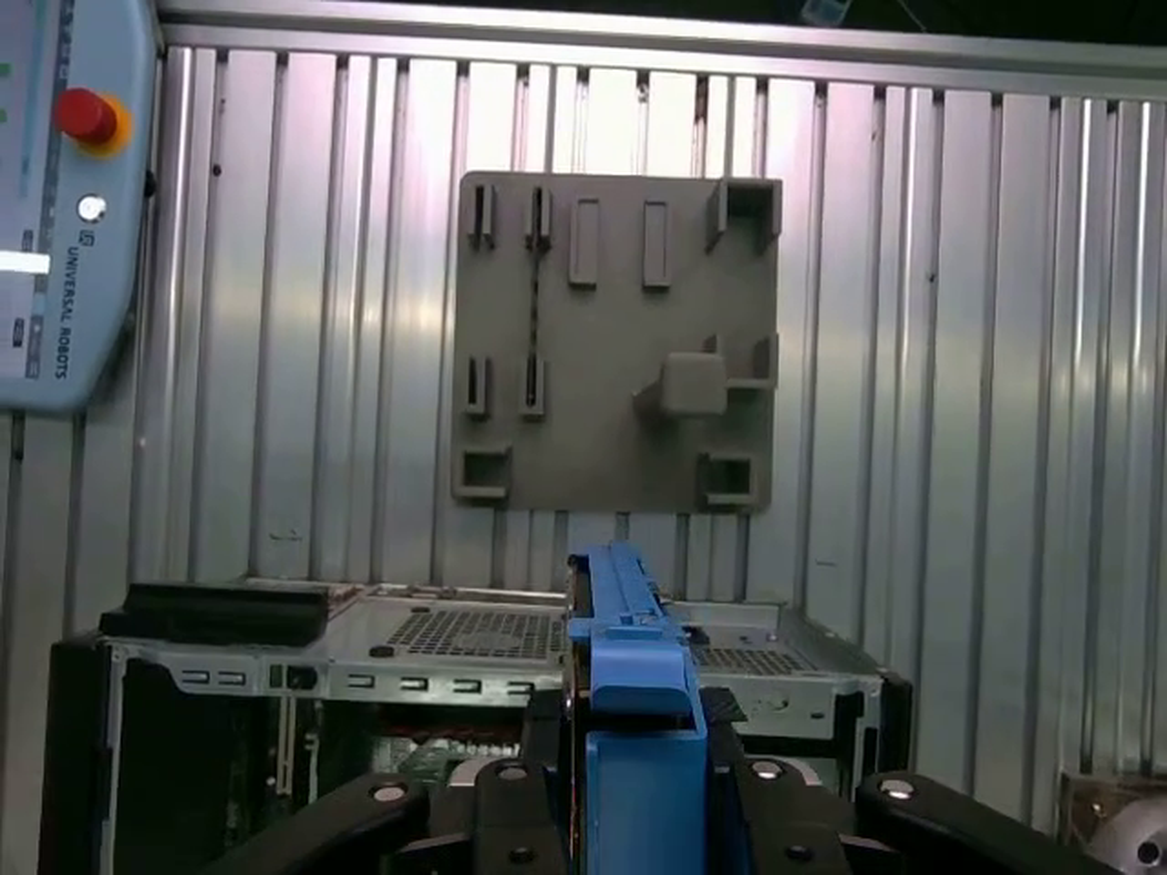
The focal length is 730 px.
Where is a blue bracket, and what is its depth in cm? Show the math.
Location: (646, 757)
Edges: (592, 713), (699, 705)
Size in the image = √((699 - 592)² + (713 - 705)²) = 107 px
True size ≈ 2.0 cm
Depth = focal length · true size / size in the image = 730 · 2.0 / 107 = 13.6 cm
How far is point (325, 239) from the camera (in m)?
0.47
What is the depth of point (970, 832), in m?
0.10
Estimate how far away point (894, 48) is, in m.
0.48
